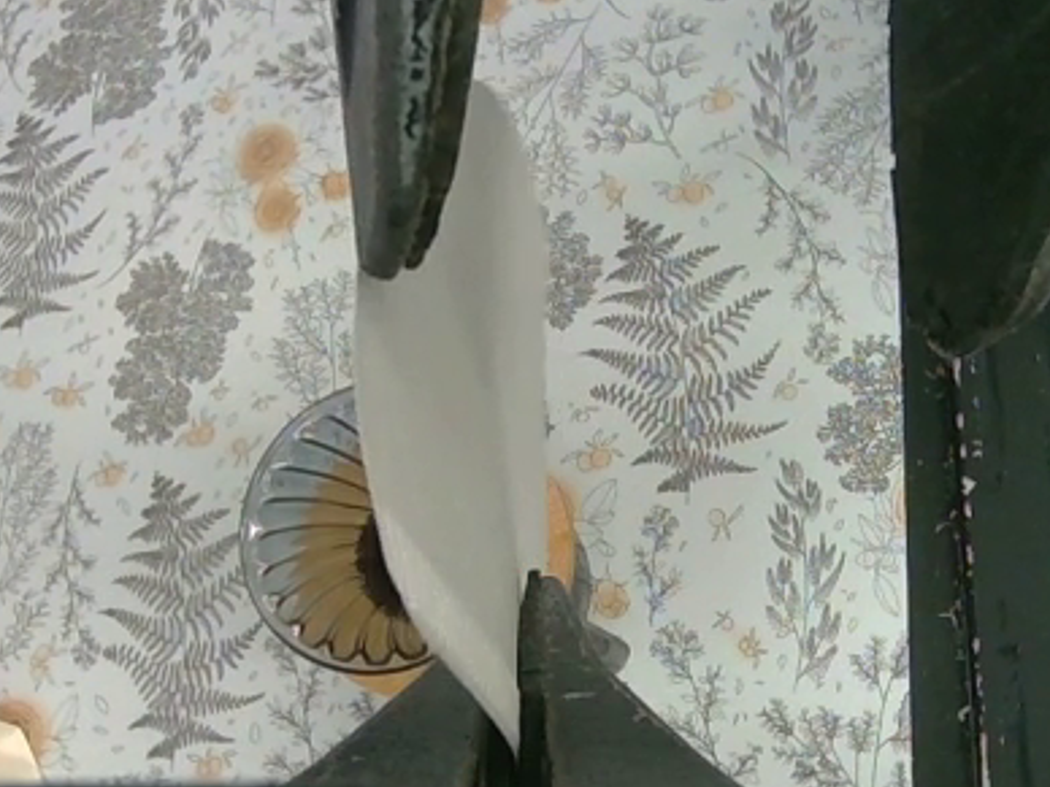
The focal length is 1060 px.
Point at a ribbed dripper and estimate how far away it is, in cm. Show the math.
Position in the image: (315, 547)
Opposite edges: (282, 430), (355, 676)
Span in the image = sqrt((355 - 282)**2 + (676 - 430)**2) = 257 px
Real span ~ 9.8 cm
Distance from the camera = focal length * real span / span in the image = 1060 * 9.8 / 257 = 40.4 cm
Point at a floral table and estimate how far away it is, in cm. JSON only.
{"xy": [4, 223], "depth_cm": 67.5}
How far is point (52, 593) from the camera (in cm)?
59.3
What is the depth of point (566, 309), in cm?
56.9
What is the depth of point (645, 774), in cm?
8.2
